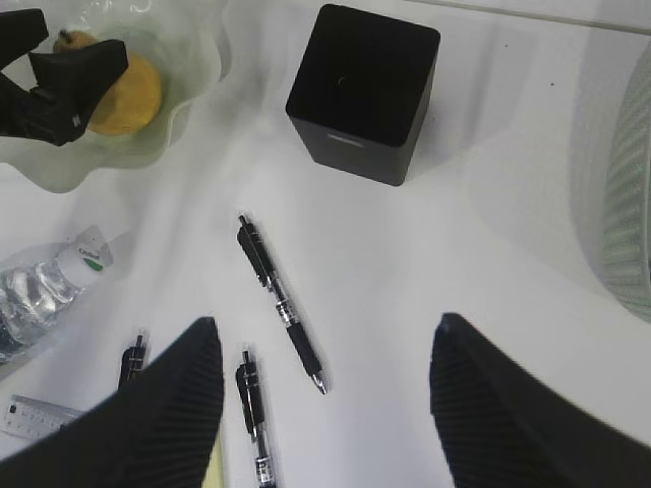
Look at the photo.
What's the camera depth reading for the spot at (378,352) (millimetres)?
Answer:
About 366 mm
So is the spot at (252,385) further from the camera than 680 mm, would you say? (yes/no)
Answer:
No
What is the range offset of the spot at (456,214) behind the spot at (13,132) (millimetres)?
Answer:
About 85 mm
In this picture, how far from the camera is the spot at (605,78) (millimetres)?
Answer:
About 372 mm
I want to know how far the spot at (605,78) is from the spot at (13,132). I need it in millimetres.
Answer:
About 398 mm
